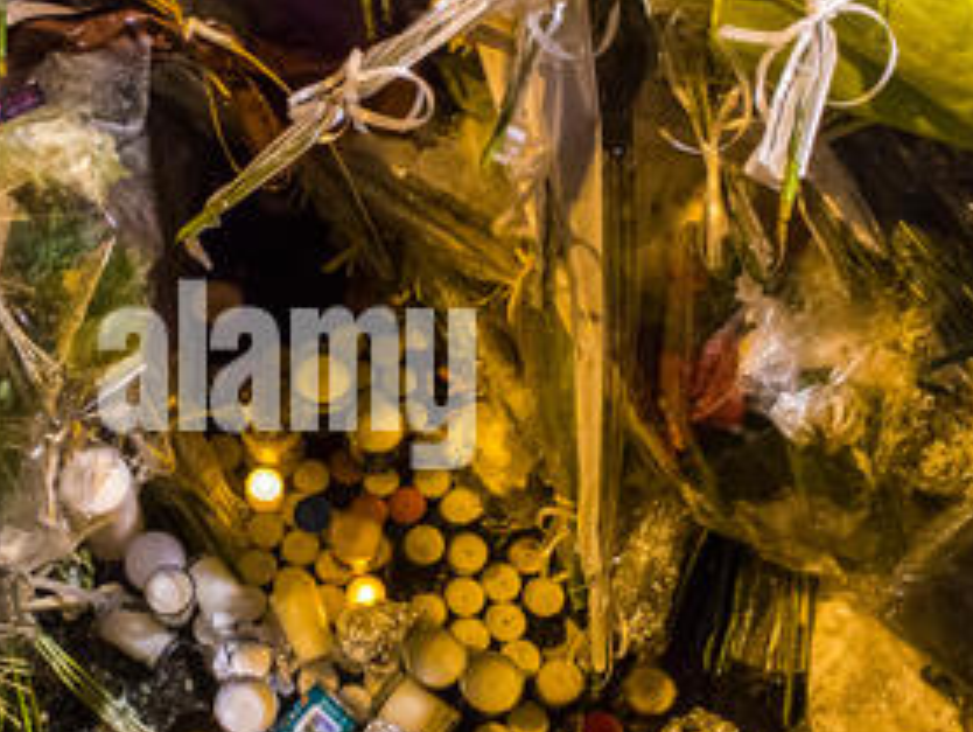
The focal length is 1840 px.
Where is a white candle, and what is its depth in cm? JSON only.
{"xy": [103, 499], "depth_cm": 128.6}
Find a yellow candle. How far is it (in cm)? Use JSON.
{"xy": [302, 614], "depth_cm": 135.8}
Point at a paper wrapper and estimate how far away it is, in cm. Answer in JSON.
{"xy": [880, 726], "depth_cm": 129.6}
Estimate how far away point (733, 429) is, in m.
1.209
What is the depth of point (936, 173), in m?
1.130
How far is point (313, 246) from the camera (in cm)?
141.1
